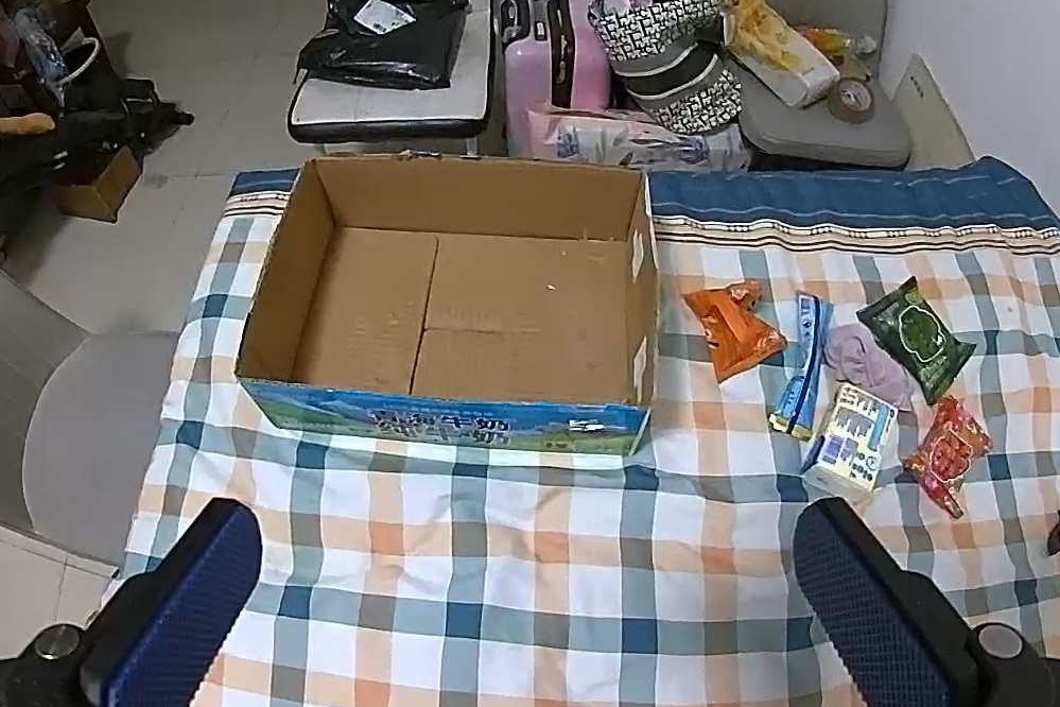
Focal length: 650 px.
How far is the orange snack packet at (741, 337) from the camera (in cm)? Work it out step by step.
Actual size ≈ 8.2 cm
Edge pixels: (721, 289), (753, 365)
Size in the image = sqrt((753 - 721)^2 + (365 - 289)^2) = 82 px
Depth = focal length * actual size / size in the image = 650 * 8.2 / 82 = 65.0 cm
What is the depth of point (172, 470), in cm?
55.9
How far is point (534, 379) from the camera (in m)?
0.611
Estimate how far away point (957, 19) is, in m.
1.031
